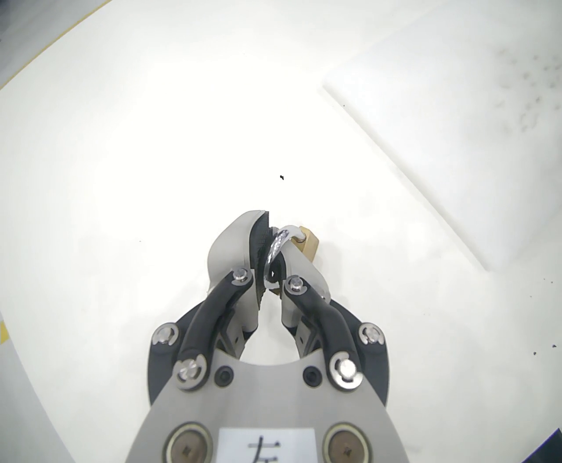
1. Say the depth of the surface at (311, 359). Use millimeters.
65 millimeters
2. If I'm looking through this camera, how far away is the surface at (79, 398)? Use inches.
6.4 inches
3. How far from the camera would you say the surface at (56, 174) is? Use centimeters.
18.9 centimeters
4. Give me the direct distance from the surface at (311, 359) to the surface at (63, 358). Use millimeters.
234 millimeters
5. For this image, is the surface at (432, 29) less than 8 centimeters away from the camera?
No
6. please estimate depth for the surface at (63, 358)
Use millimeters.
169 millimeters
